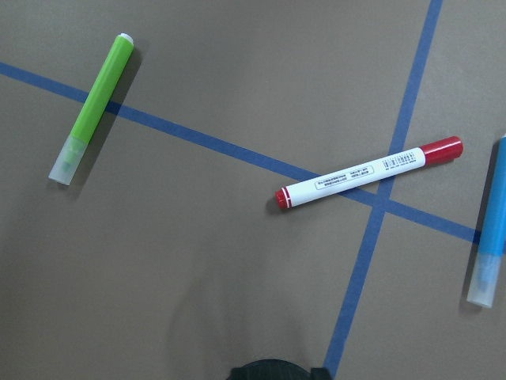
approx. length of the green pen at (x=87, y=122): 5 inches
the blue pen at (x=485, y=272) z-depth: 10 inches
